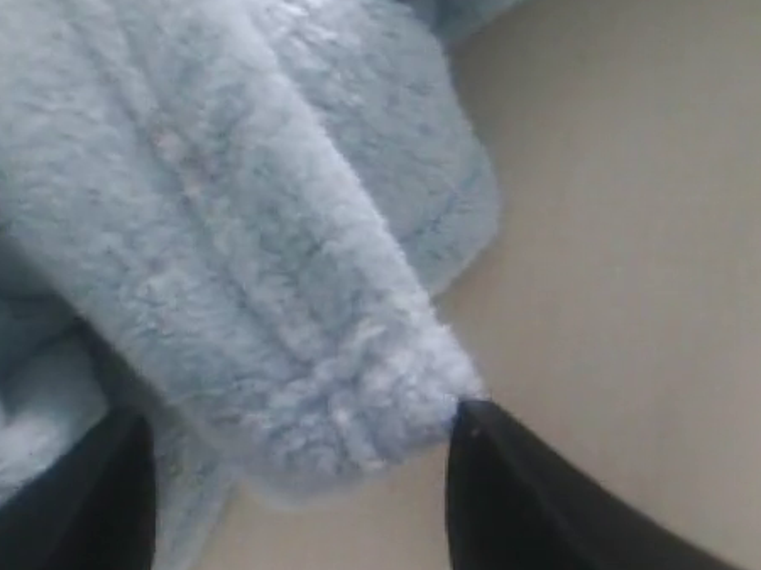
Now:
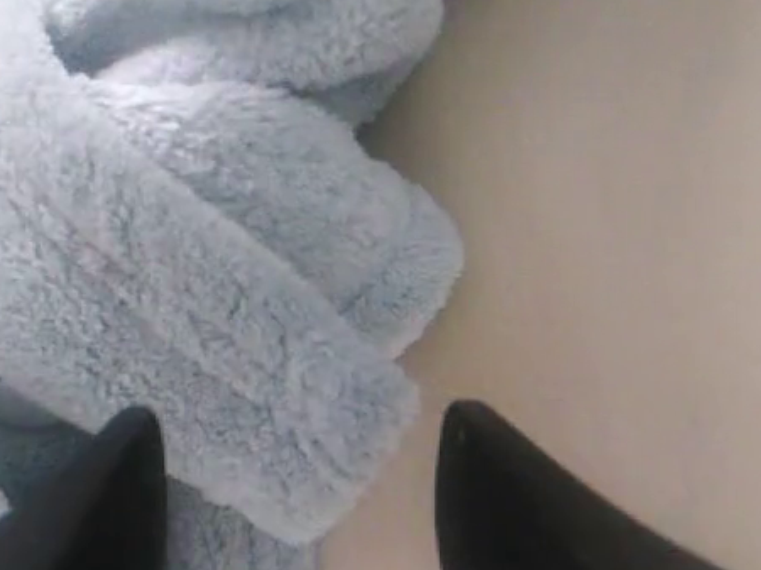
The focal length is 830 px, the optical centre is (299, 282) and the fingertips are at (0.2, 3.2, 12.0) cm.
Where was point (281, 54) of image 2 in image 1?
out of view
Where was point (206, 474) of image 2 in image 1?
[202, 416]
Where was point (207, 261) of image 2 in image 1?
[309, 187]
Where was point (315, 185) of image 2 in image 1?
[412, 118]
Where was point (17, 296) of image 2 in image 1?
[65, 155]
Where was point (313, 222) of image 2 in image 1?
[398, 154]
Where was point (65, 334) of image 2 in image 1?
[108, 213]
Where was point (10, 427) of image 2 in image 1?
out of view
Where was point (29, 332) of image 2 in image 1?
[64, 199]
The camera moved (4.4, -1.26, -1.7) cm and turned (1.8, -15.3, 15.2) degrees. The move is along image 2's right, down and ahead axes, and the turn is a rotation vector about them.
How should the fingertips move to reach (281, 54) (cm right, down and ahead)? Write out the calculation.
Match in image 1: out of view, so can't triangulate
Depth ≈ 15.3 cm
Right of the camera = (x - centre x) × depth / focal length = (281 - 299) × 15.3 / 830 = -0.3 cm
Down from the camera = (y - centre y) × depth / focal length = (54 - 282) × 15.3 / 830 = -4.2 cm
Offset = (right, down, depth) - fingertips = (-0.3, -4.2, 15.3) - (0.2, 3.2, 12.0) = (-0.5, -7.4, 3.3) cm
Between the fingers? no
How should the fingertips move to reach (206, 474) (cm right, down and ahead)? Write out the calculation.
Match in image 1: (202, 416)
Lens distortion: small
With the camera's turn undone = (202, 416) rotated by (-1.8, 15.3, -15.2) degrees = (465, 436)
Parallax in x = 465 - 206 = 259 px
Pixels from centre = 465 - 299 = 166 px
Depth = (focal length × move right - pixels from centre × move ahead) / parallax = (830 × 4.4 - 166 × (-1.7)) / 259 = (3652 - (-282.2)) / 259 = 3934.2 / 259 = 15.2 cm
Right of the camera = (x - centre x) × depth / focal length = (206 - 299) × 15.2 / 830 = -1.7 cm
Down from the camera = (y - centre y) × depth / focal length = (474 - 282) × 15.2 / 830 = 3.5 cm
Offset = (right, down, depth) - fingertips = (-1.7, 3.5, 15.2) - (0.2, 3.2, 12.0) = (-1.9, 0.3, 3.2) cm
Between the fingers? no
